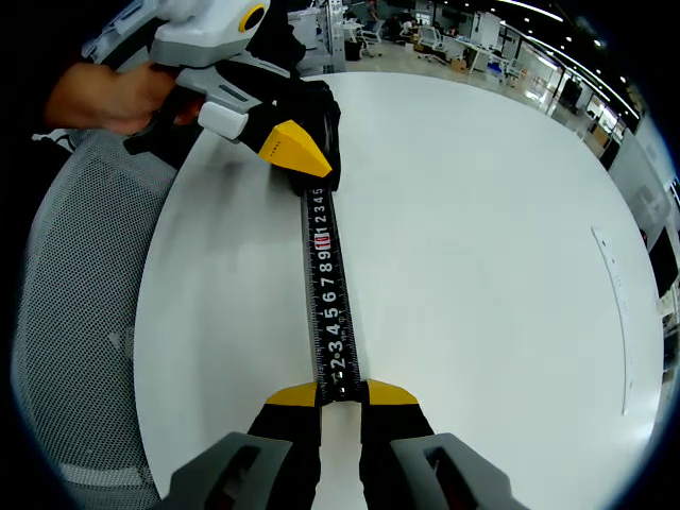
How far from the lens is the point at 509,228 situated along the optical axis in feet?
0.529

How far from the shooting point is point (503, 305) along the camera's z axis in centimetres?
13.7

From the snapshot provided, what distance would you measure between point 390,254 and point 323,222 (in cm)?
5.2

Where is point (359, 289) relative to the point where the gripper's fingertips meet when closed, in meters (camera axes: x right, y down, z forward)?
(0.008, -0.049, 0.023)

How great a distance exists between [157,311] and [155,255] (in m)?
0.062

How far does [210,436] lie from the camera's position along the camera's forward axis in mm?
109

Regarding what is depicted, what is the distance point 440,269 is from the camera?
0.150 m

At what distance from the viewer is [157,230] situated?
182 mm

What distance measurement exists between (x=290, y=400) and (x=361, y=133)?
24.5cm

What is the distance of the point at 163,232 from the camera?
0.591 ft

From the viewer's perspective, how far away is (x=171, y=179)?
23.1 centimetres

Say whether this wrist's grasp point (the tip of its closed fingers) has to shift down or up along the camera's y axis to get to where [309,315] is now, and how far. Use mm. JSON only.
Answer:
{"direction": "up", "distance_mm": 33}

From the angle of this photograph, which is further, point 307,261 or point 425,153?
point 425,153

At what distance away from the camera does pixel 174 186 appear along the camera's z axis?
207mm

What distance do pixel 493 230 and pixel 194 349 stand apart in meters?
0.261

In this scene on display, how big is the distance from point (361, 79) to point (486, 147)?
27.6 centimetres

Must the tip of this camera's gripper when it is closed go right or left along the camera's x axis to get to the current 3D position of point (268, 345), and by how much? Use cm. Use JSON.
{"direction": "left", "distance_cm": 5.2}

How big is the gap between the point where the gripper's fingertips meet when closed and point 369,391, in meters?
0.035

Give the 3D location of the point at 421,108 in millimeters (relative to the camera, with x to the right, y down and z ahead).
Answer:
(109, -221, 236)

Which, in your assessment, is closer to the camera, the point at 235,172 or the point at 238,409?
the point at 238,409

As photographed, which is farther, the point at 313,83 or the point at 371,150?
the point at 371,150

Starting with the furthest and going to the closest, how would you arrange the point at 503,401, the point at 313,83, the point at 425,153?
1. the point at 425,153
2. the point at 313,83
3. the point at 503,401

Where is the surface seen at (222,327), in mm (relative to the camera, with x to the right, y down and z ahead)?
(-85, 41, 142)

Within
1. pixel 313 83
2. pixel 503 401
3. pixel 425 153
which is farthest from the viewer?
pixel 425 153

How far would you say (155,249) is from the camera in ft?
0.566

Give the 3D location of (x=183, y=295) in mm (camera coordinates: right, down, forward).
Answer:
(-131, 21, 152)

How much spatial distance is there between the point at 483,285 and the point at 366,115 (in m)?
0.231
